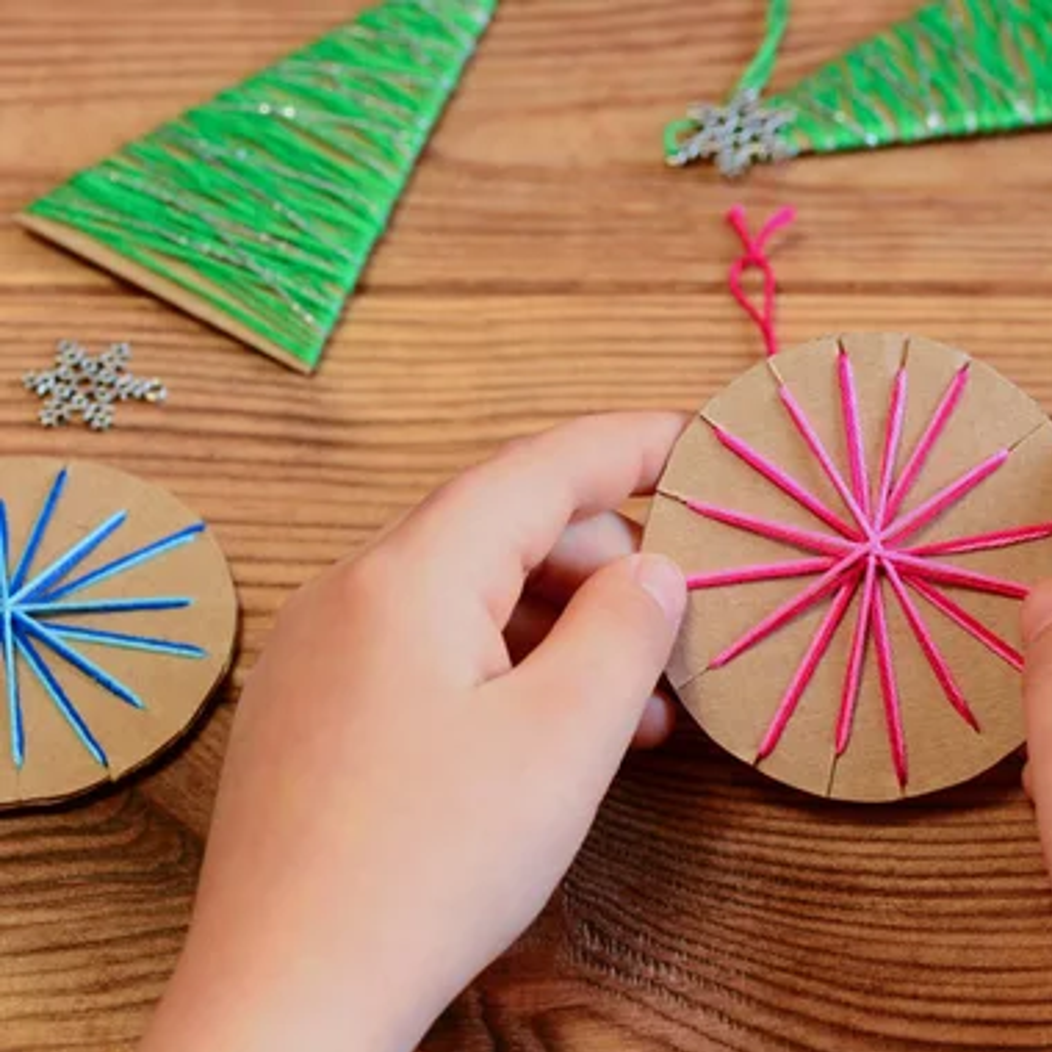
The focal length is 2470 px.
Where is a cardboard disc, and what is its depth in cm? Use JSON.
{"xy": [776, 657], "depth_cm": 39.1}
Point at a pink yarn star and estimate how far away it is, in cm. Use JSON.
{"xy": [867, 557], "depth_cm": 39.2}
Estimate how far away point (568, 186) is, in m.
0.47
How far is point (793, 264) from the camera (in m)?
0.45
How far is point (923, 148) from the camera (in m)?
0.47
